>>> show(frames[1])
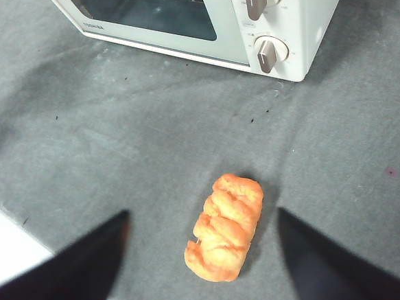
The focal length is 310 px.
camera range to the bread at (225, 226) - 299 mm
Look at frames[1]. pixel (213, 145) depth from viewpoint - 382 mm
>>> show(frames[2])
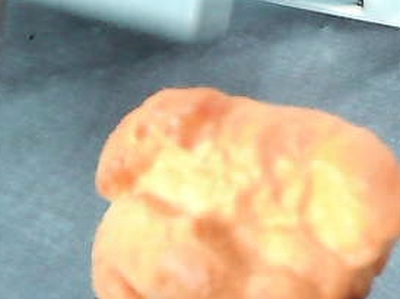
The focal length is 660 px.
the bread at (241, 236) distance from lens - 100 mm
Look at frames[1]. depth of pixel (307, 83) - 376 mm
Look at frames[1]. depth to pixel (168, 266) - 343 mm
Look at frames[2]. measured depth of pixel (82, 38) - 394 mm
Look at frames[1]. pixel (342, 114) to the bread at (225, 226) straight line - 184 mm
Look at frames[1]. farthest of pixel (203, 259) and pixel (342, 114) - pixel (342, 114)
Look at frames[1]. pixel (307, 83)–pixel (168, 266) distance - 268 mm
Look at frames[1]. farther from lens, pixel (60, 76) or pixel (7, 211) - pixel (60, 76)
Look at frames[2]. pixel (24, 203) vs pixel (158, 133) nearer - pixel (158, 133)
